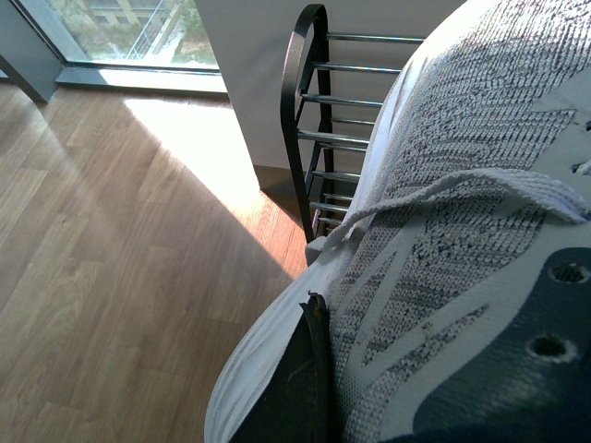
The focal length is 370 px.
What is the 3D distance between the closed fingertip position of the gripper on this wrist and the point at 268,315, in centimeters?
3.4

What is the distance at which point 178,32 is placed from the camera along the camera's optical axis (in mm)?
1006

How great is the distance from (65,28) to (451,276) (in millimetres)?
1389

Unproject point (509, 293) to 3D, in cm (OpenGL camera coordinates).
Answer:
(3.6, -1.1, -6.2)

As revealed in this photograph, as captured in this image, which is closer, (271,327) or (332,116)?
(271,327)

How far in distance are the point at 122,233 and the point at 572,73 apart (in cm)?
97.3

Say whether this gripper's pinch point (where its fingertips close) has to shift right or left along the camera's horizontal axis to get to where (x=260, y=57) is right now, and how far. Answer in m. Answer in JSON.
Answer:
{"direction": "left", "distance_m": 0.059}

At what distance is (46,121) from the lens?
1.144 metres

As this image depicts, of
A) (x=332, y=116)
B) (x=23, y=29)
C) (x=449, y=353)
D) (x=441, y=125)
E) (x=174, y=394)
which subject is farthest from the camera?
(x=23, y=29)

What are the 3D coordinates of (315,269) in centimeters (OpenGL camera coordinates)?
(0.7, -1.5, -12.4)

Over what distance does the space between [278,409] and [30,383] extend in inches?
37.53

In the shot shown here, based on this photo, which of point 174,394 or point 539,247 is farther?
point 174,394

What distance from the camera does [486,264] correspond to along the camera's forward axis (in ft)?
0.223

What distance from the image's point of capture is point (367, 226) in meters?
0.101

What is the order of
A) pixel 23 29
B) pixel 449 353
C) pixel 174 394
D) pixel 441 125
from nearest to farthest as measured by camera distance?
pixel 449 353 < pixel 441 125 < pixel 174 394 < pixel 23 29

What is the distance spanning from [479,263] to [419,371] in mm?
23

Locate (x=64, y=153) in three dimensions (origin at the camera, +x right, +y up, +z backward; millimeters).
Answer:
(-677, 212, -1071)

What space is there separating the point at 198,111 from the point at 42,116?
51.9 cm

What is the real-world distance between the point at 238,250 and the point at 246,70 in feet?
1.358

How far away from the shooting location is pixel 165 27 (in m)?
0.999

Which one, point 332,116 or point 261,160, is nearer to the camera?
point 332,116

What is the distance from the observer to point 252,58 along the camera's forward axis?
0.546 m

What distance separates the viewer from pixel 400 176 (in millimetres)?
101

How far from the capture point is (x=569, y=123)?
0.267 ft

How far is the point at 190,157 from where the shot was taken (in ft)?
3.287

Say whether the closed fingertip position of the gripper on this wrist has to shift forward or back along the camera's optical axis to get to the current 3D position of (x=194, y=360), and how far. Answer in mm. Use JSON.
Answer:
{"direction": "forward", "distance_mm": 648}

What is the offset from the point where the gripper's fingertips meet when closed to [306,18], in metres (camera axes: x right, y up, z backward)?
(0.002, 0.223, -0.254)
